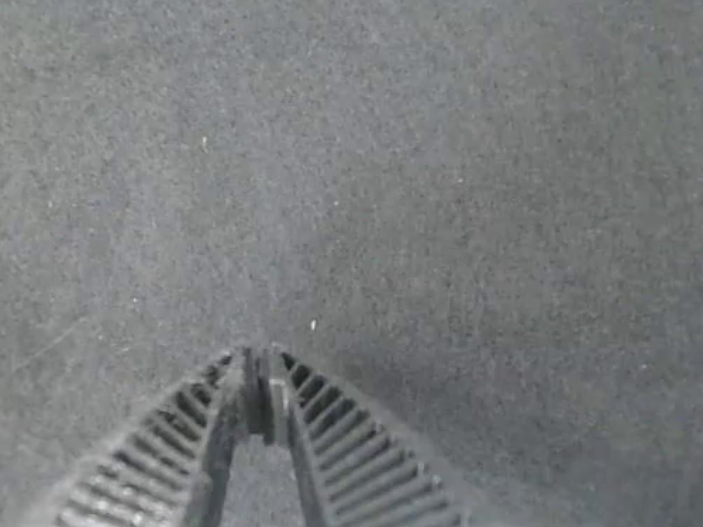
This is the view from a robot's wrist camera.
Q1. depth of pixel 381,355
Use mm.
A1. It's about 139mm away.

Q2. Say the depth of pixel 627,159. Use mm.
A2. I'd estimate 140mm.

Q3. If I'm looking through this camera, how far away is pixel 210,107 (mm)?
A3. I'd estimate 144mm.

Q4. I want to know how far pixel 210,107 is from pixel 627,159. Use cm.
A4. My estimate is 9.1cm.

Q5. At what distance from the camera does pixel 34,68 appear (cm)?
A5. Somewhere near 14.7cm.

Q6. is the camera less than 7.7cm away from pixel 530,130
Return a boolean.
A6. False

